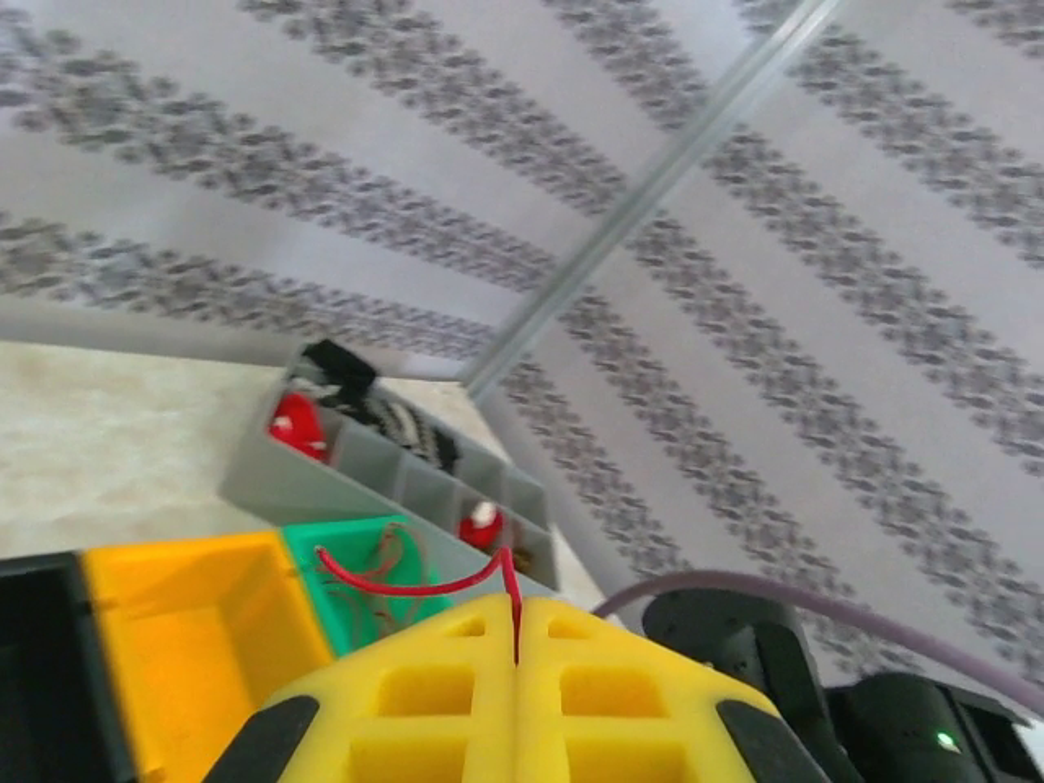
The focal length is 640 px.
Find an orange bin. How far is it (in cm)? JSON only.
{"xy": [207, 623], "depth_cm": 43.5}
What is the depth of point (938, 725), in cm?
28.3
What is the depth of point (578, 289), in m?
0.886
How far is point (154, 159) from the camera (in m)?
0.460
